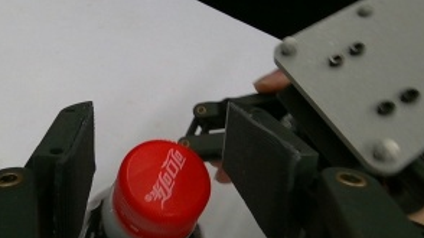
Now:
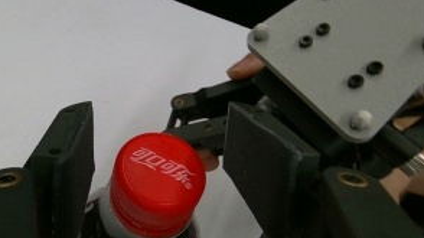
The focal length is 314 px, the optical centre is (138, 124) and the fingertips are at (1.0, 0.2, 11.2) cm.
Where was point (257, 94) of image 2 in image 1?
[281, 110]
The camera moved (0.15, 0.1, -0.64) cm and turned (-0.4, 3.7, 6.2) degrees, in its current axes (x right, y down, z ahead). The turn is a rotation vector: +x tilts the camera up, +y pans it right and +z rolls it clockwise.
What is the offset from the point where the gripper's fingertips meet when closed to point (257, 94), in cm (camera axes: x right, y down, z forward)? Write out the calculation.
Match in image 1: (281, 110)
Lens distortion: small
With the camera's turn undone = (281, 110) rotated by (0.4, -3.7, -6.2) degrees = (255, 94)
Shift in x = 255 - 257 = -2 px, too small to triangulate
Depth: about 17.7 cm
Right of the camera = (x - centre x) * depth / focal length = (257 - 138) * 17.7 / 314 = 6.7 cm
Down from the camera = (y - centre y) * depth / focal length = (94 - 124) * 17.7 / 314 = -1.7 cm
Offset = (right, down, depth) - fingertips = (6.7, -1.7, 17.7) - (1.0, 0.2, 11.2) = (5.7, -1.9, 6.5) cm
Between the fingers? no
